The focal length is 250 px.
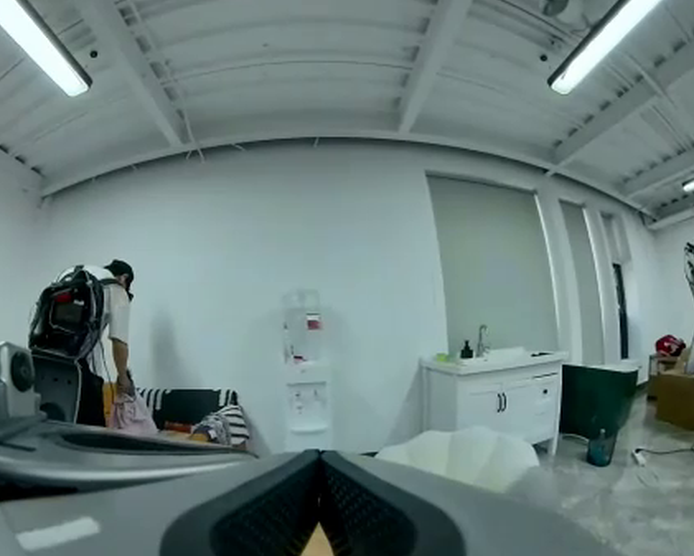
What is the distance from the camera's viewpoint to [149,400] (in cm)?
136.7

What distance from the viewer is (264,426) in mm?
1509

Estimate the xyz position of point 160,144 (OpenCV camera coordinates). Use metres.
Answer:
(-1.621, -1.294, 1.844)

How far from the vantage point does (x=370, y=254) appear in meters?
1.94

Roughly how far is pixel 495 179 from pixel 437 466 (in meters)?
2.64

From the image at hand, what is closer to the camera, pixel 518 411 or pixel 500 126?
pixel 518 411

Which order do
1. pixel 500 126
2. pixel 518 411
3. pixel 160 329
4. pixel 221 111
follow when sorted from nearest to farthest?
pixel 518 411 → pixel 160 329 → pixel 221 111 → pixel 500 126

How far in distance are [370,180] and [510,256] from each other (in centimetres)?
150.2

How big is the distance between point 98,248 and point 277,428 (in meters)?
2.25

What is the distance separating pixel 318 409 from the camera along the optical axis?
1319mm

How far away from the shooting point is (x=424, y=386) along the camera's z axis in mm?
1687

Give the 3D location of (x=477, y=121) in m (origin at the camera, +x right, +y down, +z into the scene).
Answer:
(1.217, -1.503, 2.123)

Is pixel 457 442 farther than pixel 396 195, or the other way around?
pixel 396 195

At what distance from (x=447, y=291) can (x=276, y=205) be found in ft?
5.10

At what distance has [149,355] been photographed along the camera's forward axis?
1516mm

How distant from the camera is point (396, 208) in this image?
208.2cm

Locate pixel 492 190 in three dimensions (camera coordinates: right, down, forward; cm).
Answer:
(149.4, -94.5, 243.9)

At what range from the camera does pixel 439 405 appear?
57.91 inches

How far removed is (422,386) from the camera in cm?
171.0

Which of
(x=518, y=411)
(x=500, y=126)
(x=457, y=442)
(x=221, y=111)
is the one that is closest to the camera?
(x=457, y=442)

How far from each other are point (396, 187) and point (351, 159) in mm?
451

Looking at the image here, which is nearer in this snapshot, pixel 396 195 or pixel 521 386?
pixel 521 386

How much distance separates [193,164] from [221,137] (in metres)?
0.35
